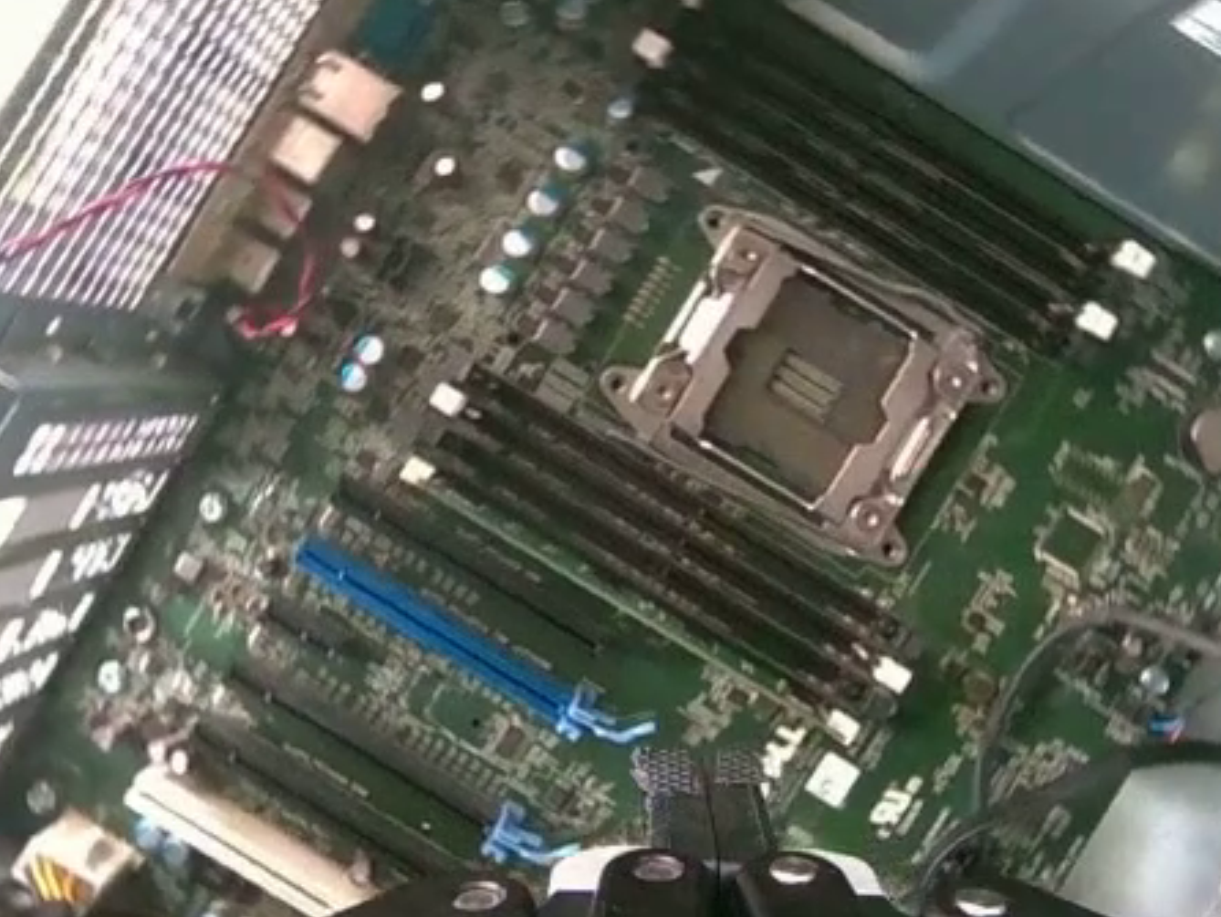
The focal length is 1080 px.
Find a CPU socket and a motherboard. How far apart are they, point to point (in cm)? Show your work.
CPU socket: at (803, 387), depth ≈ 32.1 cm
Motherboard: at (713, 403), depth ≈ 31.9 cm
Gap across the image ≈ 2.7 cm
Depth gap = 32.1 − 31.9 = 0.2 cm
Straight-line distance = √(gap across the image² + depth gap²) = √(2.7² + 0.2²) = 2.7 cm
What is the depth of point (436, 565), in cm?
31.4
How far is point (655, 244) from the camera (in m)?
0.32
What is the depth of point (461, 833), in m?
0.32
